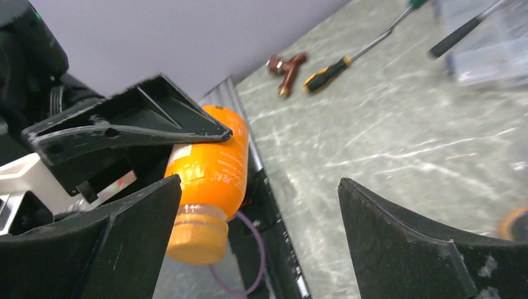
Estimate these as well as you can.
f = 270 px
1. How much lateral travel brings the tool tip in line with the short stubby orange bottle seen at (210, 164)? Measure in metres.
Left 0.035 metres.
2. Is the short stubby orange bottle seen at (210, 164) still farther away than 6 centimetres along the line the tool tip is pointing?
No.
